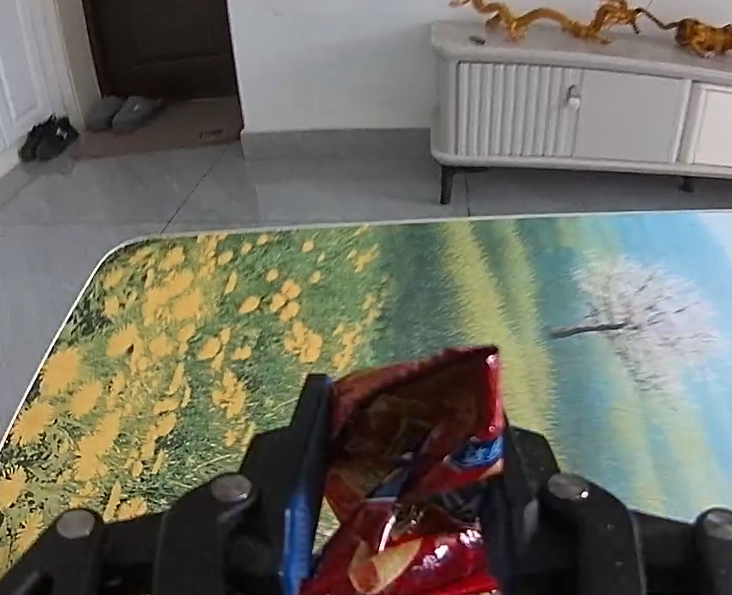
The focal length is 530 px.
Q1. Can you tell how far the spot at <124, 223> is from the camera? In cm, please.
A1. 139 centimeters.

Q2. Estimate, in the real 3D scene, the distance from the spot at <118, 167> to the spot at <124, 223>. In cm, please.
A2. 43 centimeters.

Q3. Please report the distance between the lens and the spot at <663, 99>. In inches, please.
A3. 41 inches.

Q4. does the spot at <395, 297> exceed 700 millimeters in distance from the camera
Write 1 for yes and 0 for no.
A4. 0

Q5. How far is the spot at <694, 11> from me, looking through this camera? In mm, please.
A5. 1104 millimeters.

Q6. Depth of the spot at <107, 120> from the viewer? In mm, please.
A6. 1976 millimeters.

